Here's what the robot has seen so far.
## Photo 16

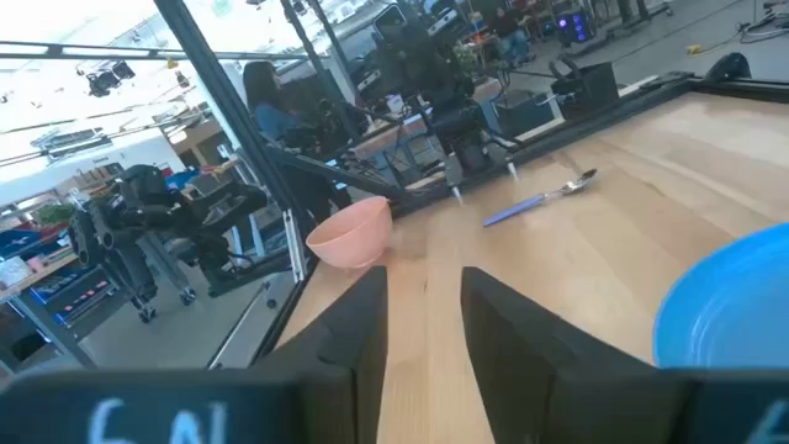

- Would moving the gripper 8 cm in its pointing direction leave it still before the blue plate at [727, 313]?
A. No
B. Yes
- B
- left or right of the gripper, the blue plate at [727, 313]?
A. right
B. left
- A
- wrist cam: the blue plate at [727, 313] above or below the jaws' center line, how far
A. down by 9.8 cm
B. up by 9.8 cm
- A
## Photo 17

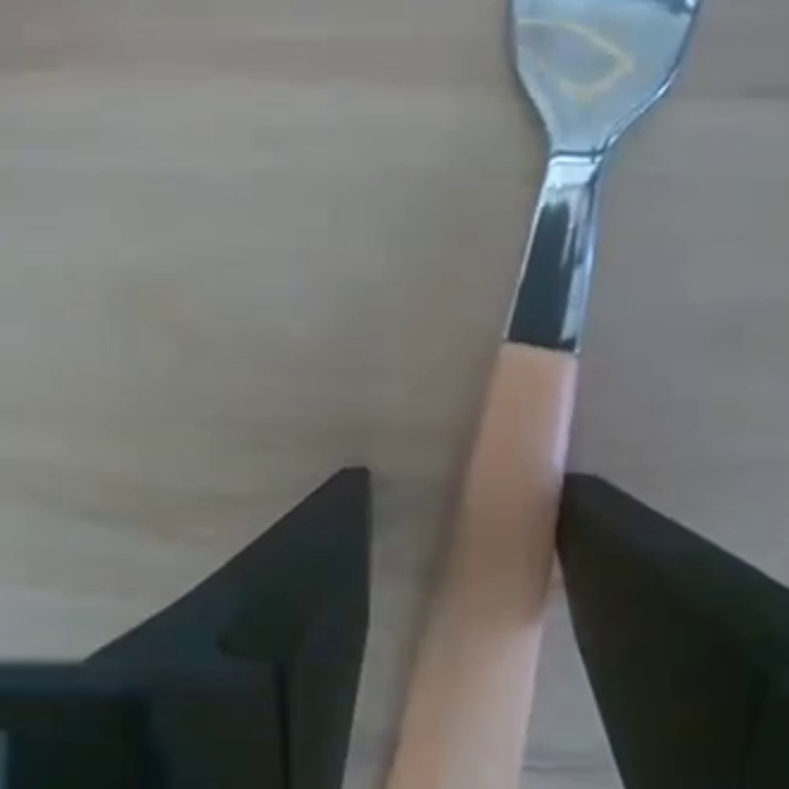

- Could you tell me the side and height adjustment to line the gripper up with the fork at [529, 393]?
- right by 0.6 cm; up by 1.8 cm
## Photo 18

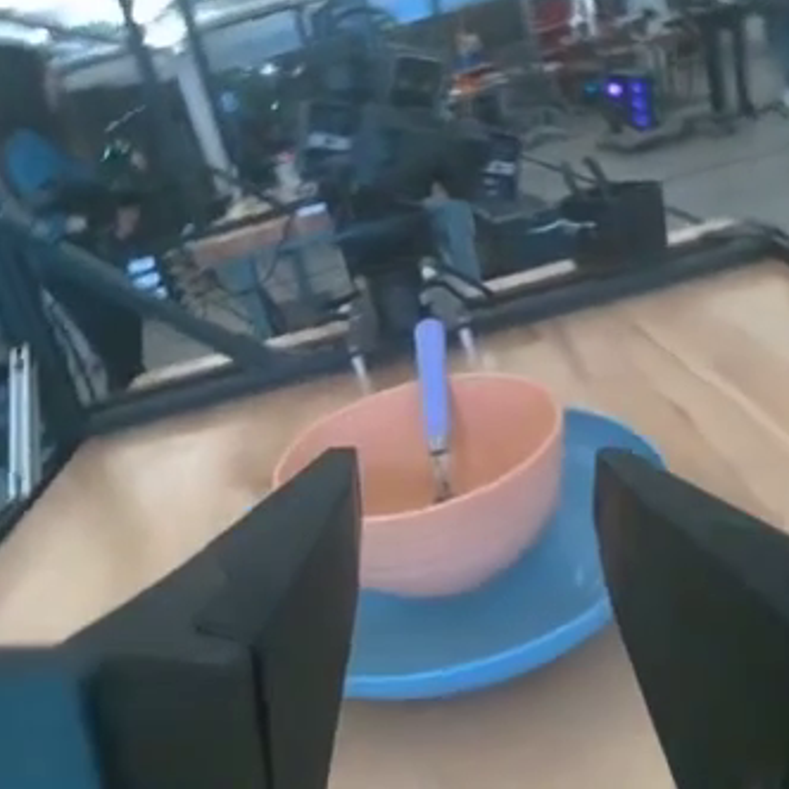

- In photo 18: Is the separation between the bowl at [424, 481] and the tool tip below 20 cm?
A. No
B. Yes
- A
